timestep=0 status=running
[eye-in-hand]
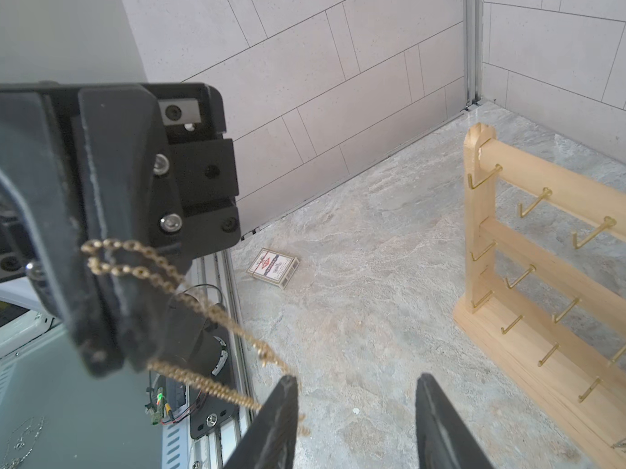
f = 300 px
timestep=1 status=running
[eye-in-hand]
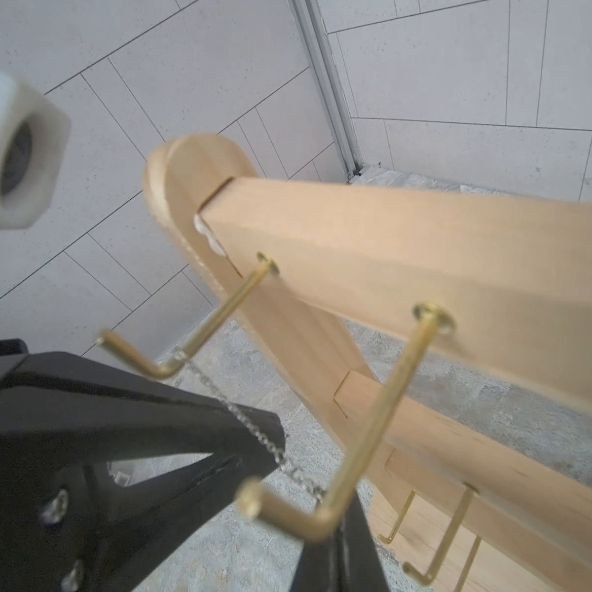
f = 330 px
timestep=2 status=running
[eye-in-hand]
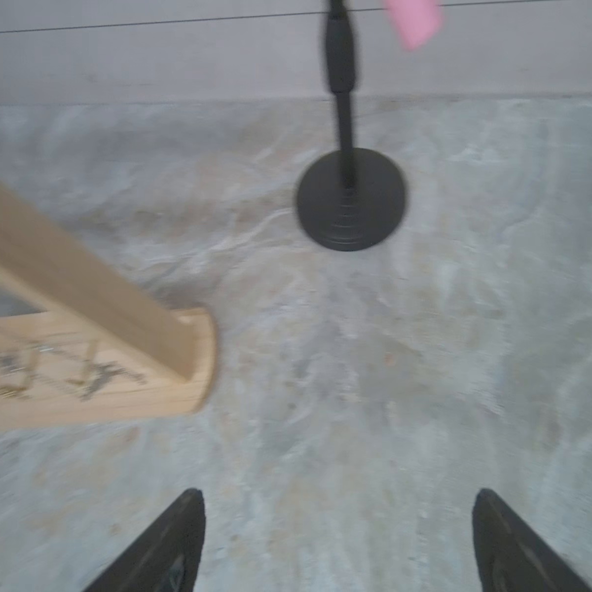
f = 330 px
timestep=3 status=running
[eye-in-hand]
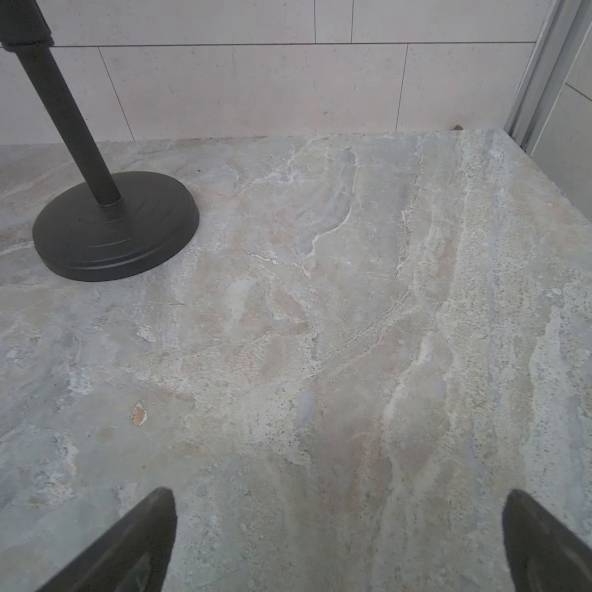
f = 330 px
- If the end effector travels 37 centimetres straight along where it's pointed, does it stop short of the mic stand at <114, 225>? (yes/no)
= no
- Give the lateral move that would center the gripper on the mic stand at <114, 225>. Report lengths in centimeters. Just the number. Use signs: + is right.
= -16.9
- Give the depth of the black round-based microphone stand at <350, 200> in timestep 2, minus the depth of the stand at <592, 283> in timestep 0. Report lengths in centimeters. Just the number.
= 8.8
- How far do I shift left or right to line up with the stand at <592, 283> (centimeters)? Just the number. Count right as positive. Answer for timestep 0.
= +19.3
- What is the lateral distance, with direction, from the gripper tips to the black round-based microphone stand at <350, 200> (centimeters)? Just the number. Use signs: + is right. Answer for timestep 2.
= +1.2
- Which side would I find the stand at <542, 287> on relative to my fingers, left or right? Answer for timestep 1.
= right
